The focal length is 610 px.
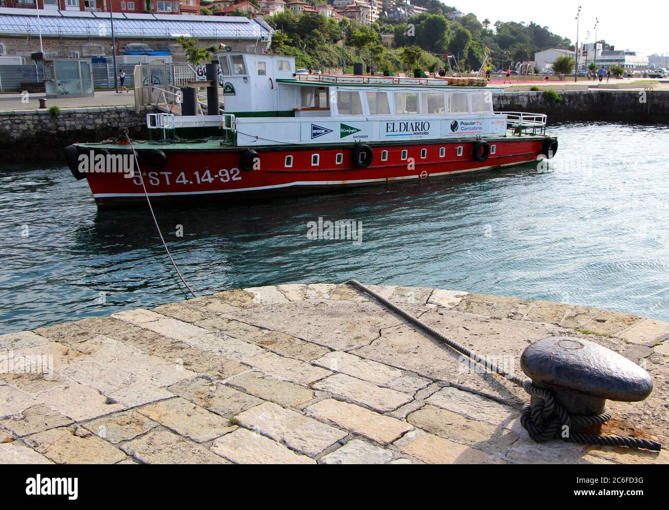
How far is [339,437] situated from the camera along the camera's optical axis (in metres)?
4.55

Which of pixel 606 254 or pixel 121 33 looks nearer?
pixel 606 254

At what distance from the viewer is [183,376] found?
5.61 metres

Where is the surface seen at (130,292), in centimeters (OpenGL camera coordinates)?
(-373, -68, -1120)

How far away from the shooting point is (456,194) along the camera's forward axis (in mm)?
20375

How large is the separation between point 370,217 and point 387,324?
10283 millimetres

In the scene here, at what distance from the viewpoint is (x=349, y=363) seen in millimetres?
5887

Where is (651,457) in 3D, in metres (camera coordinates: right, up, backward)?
(2.19, -1.40, -4.23)

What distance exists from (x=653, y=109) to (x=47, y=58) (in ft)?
157

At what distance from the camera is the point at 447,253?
541 inches

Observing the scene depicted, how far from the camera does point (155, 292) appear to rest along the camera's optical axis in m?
11.2

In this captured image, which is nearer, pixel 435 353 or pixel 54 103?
pixel 435 353

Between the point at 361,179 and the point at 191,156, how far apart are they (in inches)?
233

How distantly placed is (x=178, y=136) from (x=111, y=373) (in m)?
15.2

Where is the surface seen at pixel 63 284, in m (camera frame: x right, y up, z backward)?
(-5.12, -0.55, -11.55)

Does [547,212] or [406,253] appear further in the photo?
[547,212]

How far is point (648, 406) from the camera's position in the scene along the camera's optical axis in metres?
4.96

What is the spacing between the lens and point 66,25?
53.0 m

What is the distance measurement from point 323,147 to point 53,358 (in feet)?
46.0

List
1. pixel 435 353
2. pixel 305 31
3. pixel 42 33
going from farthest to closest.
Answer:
pixel 305 31, pixel 42 33, pixel 435 353

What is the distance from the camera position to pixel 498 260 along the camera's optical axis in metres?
13.3

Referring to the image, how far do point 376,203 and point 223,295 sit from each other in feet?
36.5

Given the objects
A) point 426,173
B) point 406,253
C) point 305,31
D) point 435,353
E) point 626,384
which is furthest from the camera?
point 305,31
